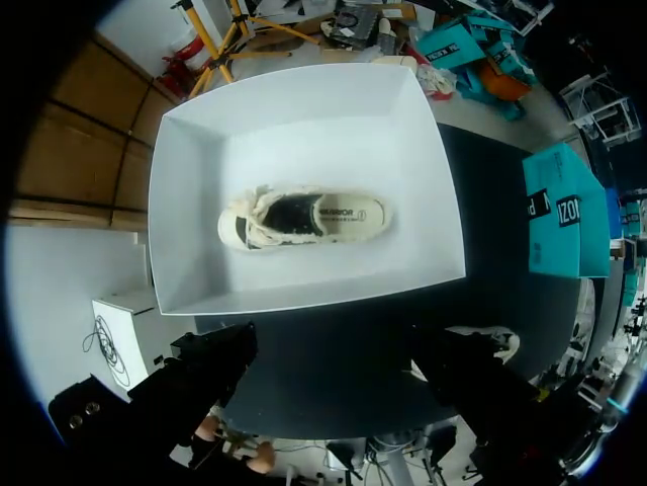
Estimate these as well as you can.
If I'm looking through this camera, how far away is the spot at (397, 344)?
347 millimeters.

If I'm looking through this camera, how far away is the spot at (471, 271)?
349 millimeters.

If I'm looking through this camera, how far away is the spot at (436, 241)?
264 millimeters.

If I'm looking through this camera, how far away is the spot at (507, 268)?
350 millimeters.

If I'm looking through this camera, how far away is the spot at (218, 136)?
320 millimeters.

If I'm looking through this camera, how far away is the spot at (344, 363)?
345 millimeters.

